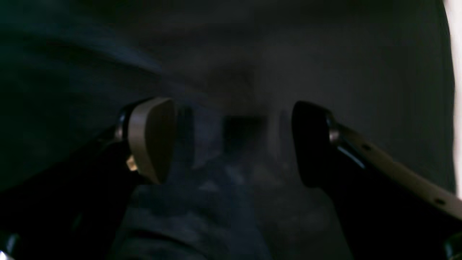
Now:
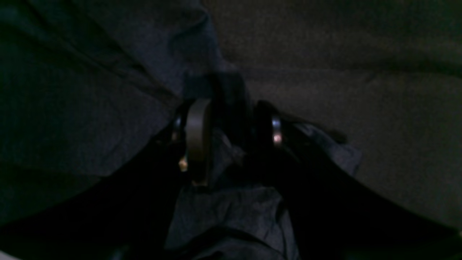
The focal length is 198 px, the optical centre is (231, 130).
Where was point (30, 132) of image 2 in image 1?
out of view
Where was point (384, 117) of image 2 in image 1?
[268, 87]
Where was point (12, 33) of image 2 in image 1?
out of view
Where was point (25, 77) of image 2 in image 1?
out of view
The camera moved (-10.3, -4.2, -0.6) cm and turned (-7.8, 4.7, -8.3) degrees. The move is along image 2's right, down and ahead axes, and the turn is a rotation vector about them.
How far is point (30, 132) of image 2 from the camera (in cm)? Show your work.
In image 1: out of view, so can't triangulate
Depth ≈ 13.3 cm
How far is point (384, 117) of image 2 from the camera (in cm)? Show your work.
In image 1: (268, 87)
Lens distortion: small
Without the rotation = (268, 87) rotated by (7.8, -4.7, 8.3) degrees = (260, 63)
Parallax in x = 260 − 384 = -124 px
Pixels from centre = 260 − 231 = 29 px
Depth = (focal length × move right − pixels from centre × move ahead) ÷ parallax = (198 × (-10.3) − 29 × (-0.6)) ÷ (-124) = (-2039.4 − (-17.4)) ÷ (-124) = -2022 ÷ (-124) = 16.3 cm
